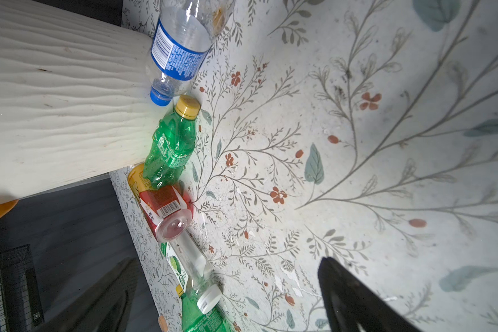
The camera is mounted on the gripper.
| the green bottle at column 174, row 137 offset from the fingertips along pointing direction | 19 cm |
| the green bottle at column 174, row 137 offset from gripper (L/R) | 7 cm to the left |
